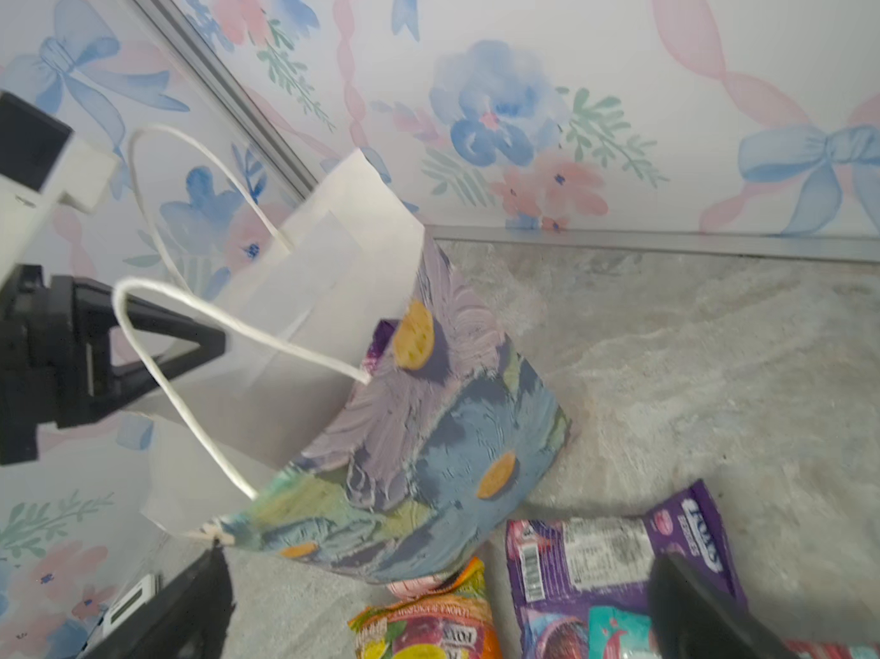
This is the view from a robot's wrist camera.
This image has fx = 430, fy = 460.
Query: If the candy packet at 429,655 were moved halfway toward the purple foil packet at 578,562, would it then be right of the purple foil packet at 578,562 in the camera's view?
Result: no
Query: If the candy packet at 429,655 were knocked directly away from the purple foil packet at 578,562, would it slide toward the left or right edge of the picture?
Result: left
